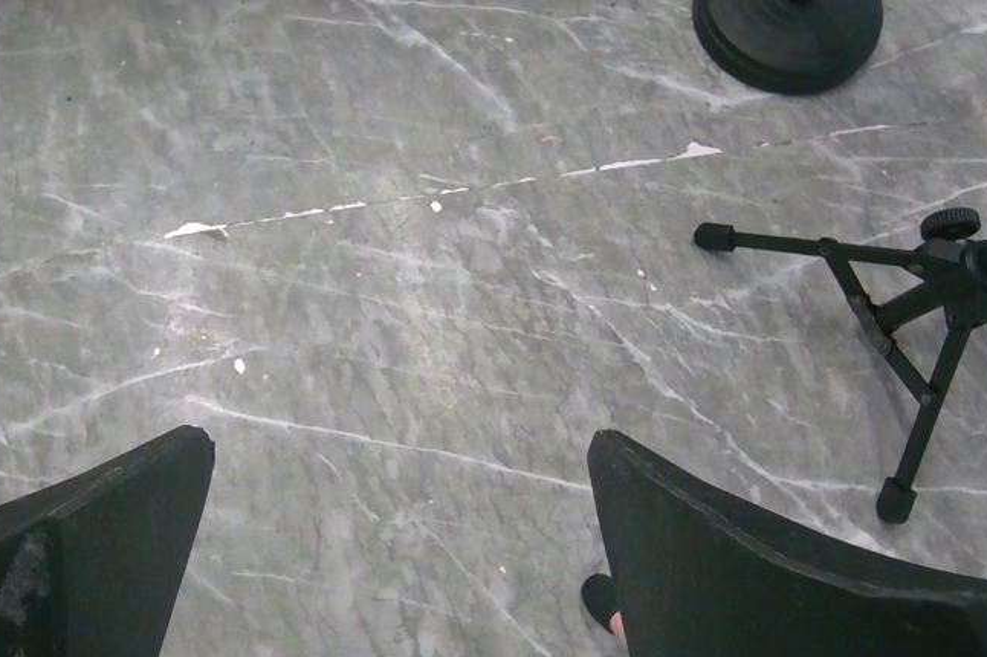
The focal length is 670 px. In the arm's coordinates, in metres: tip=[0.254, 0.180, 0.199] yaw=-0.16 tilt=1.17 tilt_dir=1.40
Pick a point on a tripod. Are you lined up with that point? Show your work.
Tripod: pixel (967, 268)
Going straight down, the gripper lands at: (404, 516)
Gap right in the image: about 0.243 m
Gap up in the image: about 0.097 m
Image right, in the arm's axes = (cos(yaw), sin(yaw)) = (cos(-0.16), sin(-0.16)) = (0.987, -0.159)
Image up, in the arm's axes = (-sin(yaw), cos(yaw)) = (0.159, 0.987)
Move = gap right * image right + gap up * image up = 0.243 * (0.987, -0.159) + 0.097 * (0.159, 0.987) = (0.255, 0.057) m
Goal = tip + move = (0.254, 0.180) + (0.255, 0.057) = (0.509, 0.237) m
Length of the move = sqrt(0.255^2 + 0.057^2) = 0.261 m
Lined up (within 0.02 m)? 0.261 >= 0.02, so no
